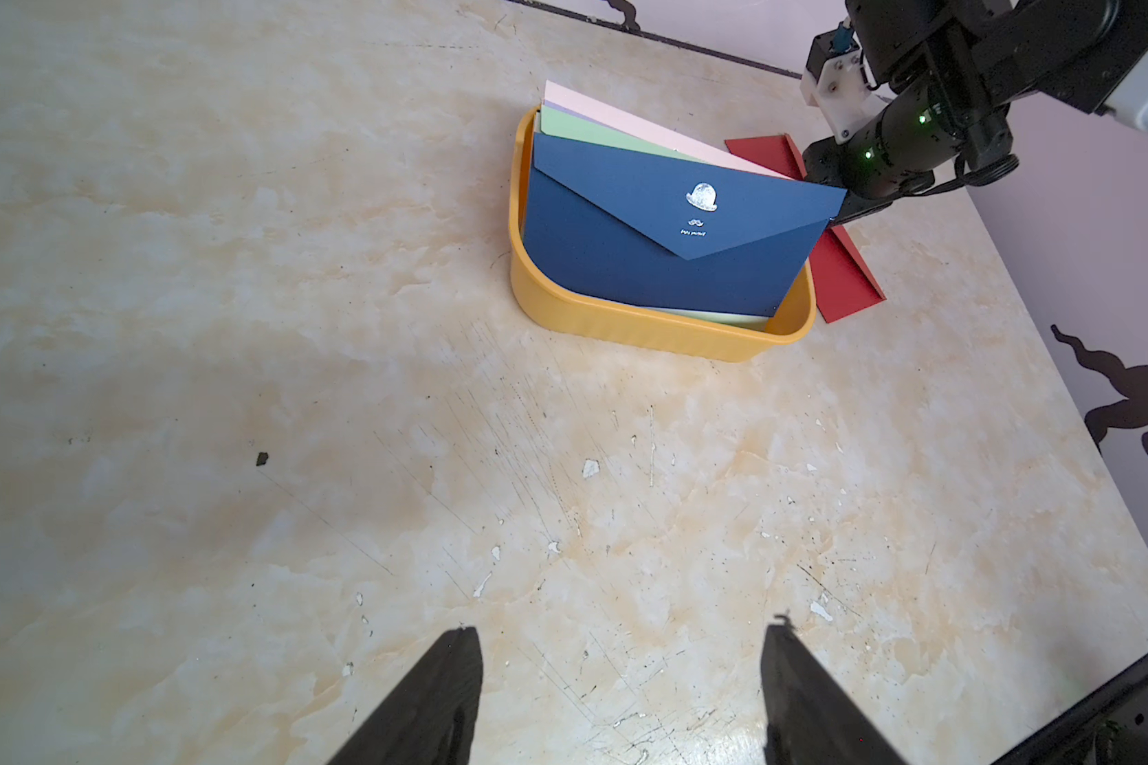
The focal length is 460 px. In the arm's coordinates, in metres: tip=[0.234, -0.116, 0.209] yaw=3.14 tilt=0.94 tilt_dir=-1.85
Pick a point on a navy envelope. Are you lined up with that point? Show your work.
Navy envelope: at (660, 249)
Spot straight below the gripper: (490, 631)
Gap right in the picture ≈ 0.084 m
Gap up in the picture ≈ 0.222 m
Picture right, in the arm's axes = (cos(yaw), sin(yaw)) = (cos(3.14), sin(3.14)) = (-1.000, 0.002)
Picture up, in the arm's axes = (-sin(yaw), cos(yaw)) = (-0.002, -1.000)
Move = gap right × picture right + gap up × picture up = 0.084 × (-1.000, 0.002) + 0.222 × (-0.002, -1.000) = (-0.084, -0.222) m
Target = tip + move = (0.234, -0.116) + (-0.084, -0.222) = (0.150, -0.338) m
Length of the move = √((-0.084)² + (-0.222)²) = 0.237 m
Lined up (within 0.02 m)? 0.237 ≥ 0.02, so no
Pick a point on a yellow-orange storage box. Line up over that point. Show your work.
Yellow-orange storage box: at (660, 333)
Spot straight below the gripper: (490, 631)
Gap right in the picture ≈ 0.099 m
Gap up in the picture ≈ 0.183 m
Picture right, in the arm's axes = (cos(yaw), sin(yaw)) = (cos(3.14), sin(3.14)) = (-1.000, 0.002)
Picture up, in the arm's axes = (-sin(yaw), cos(yaw)) = (-0.002, -1.000)
Move = gap right × picture right + gap up × picture up = 0.099 × (-1.000, 0.002) + 0.183 × (-0.002, -1.000) = (-0.099, -0.183) m
Target = tip + move = (0.234, -0.116) + (-0.099, -0.183) = (0.135, -0.299) m
Length of the move = √((-0.099)² + (-0.183)²) = 0.208 m
Lined up before moving (within 0.02 m)? 0.208 ≥ 0.02, so no
